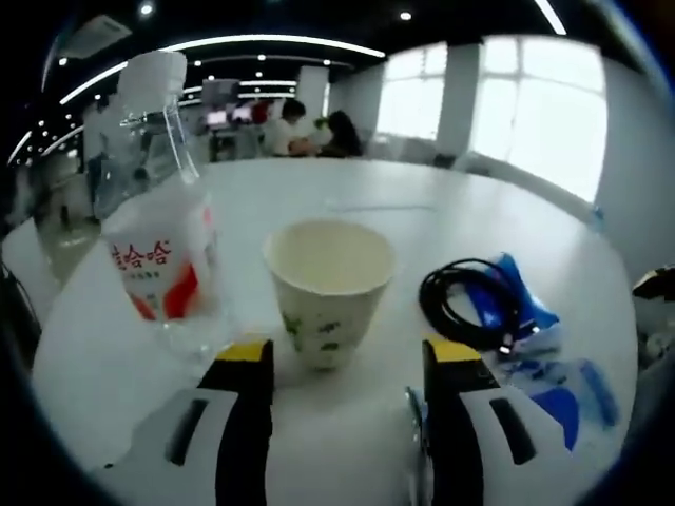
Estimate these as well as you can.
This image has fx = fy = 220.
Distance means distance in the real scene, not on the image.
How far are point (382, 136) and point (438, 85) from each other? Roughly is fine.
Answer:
around 4 feet
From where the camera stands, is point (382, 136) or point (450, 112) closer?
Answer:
point (450, 112)
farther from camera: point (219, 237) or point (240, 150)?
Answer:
point (240, 150)
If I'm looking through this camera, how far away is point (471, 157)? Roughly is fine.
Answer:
around 4 feet
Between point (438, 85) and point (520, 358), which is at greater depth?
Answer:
point (438, 85)
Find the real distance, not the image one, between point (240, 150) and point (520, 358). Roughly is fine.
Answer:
around 10 feet
